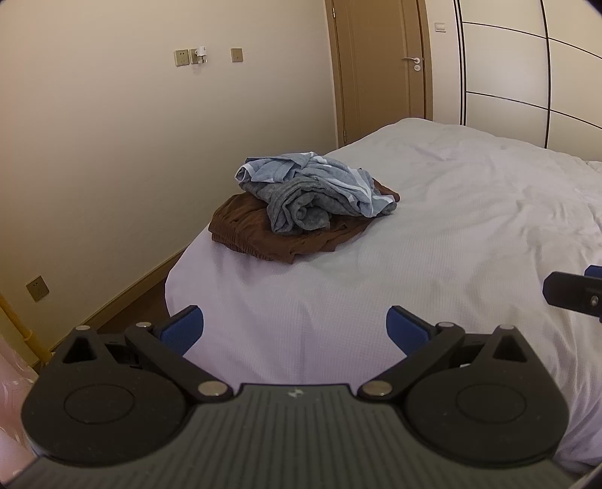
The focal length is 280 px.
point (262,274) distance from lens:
39.0 cm
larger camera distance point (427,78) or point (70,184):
Point (427,78)
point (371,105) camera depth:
234.1 cm
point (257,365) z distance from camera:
31.7 cm
